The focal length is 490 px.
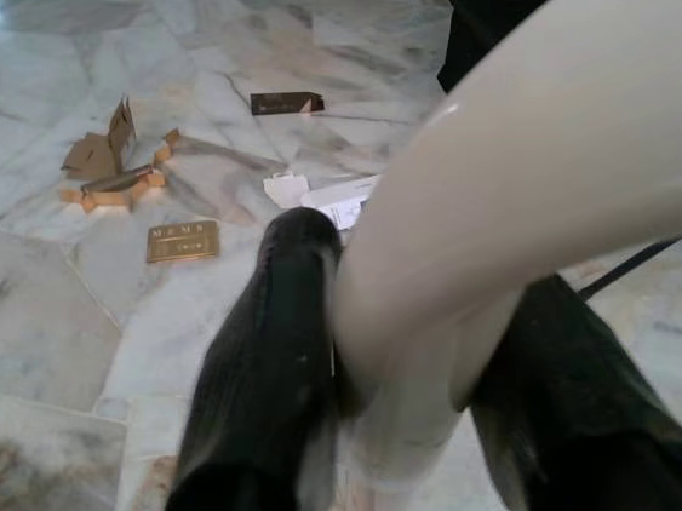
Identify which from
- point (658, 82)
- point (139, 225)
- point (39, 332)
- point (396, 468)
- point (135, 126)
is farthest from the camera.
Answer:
point (135, 126)

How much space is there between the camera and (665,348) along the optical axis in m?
0.96

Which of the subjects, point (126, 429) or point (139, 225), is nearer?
point (126, 429)

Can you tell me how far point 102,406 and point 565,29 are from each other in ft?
2.85

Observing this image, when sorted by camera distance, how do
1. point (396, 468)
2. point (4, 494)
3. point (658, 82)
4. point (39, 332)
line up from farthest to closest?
point (39, 332), point (4, 494), point (396, 468), point (658, 82)

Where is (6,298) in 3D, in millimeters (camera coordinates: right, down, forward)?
(-616, 80, 880)

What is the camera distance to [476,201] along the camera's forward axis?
0.238 ft

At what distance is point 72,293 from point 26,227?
216mm

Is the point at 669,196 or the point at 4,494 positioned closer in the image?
the point at 669,196

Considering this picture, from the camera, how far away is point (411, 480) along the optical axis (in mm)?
111

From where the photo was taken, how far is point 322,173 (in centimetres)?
117.0

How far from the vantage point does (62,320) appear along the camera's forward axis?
2.835 ft

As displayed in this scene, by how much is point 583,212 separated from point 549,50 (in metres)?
0.02

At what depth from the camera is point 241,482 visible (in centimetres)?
7.1

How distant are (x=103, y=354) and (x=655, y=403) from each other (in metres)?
0.89

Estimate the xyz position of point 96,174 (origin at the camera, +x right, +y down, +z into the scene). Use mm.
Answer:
(-559, -183, 1088)

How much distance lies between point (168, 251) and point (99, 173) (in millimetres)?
295

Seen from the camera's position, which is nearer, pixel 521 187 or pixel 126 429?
pixel 521 187

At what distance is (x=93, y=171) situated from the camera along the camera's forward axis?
1.09m

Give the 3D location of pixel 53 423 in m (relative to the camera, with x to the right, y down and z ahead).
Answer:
(-0.450, 0.263, 0.756)

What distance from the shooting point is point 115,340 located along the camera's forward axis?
2.788 feet

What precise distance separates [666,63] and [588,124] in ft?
0.04

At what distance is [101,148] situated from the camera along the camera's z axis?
1.14 meters
